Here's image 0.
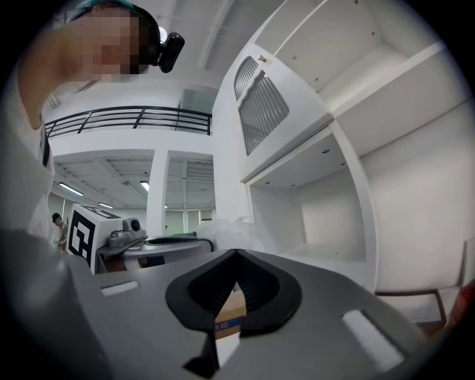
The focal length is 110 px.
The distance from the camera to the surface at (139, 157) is 189 centimeters.
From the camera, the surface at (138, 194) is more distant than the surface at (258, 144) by 318 centimeters.
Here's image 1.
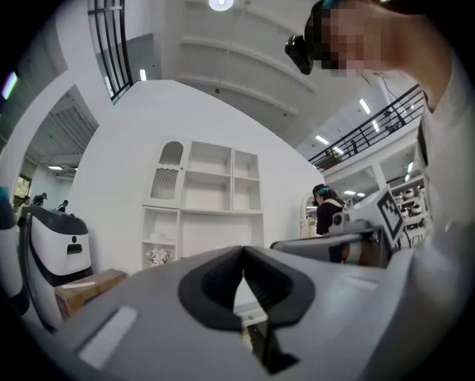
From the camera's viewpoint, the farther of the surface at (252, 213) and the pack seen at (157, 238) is the surface at (252, 213).
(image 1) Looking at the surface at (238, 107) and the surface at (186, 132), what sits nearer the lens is the surface at (186, 132).
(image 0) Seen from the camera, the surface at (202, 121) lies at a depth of 232 centimeters.
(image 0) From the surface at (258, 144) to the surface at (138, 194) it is 504 centimeters.
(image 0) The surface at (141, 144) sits 143 centimeters from the camera.
